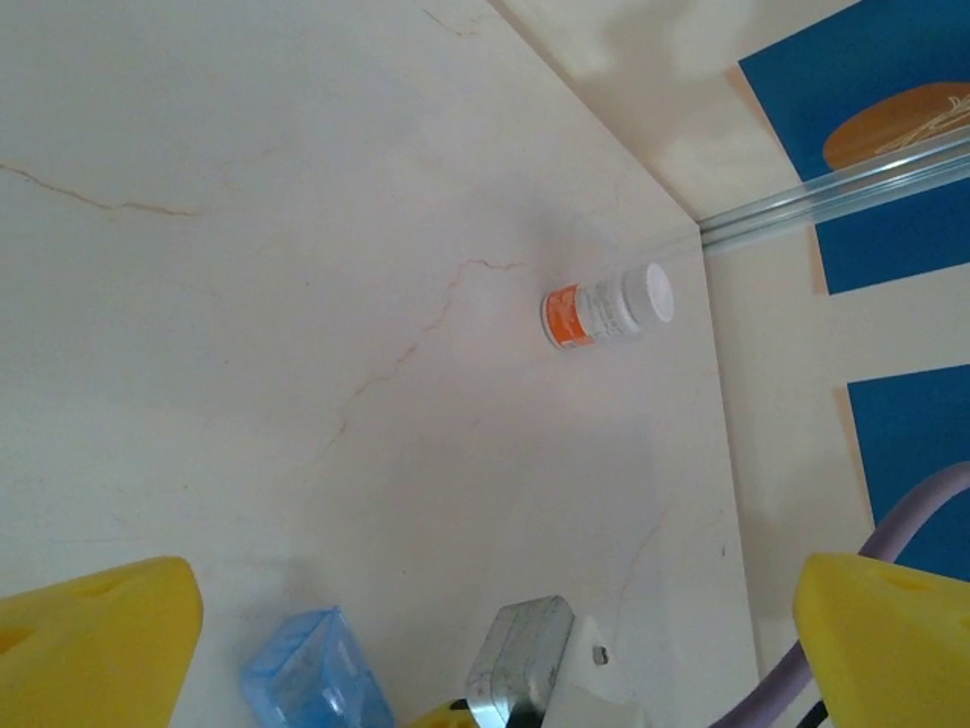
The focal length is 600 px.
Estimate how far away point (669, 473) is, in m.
0.543
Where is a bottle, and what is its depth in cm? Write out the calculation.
Position in the image: (622, 304)
Opposite edges: (543, 327), (671, 291)
Size in pixels = √((671 − 543)² + (327 − 291)²) = 133 px
Physical size ≈ 8.9 cm
Distance from the camera = focal length × physical size / size in pixels = 600 × 8.9 / 133 = 40.2 cm
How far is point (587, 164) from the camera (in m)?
0.539
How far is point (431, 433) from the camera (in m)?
0.313
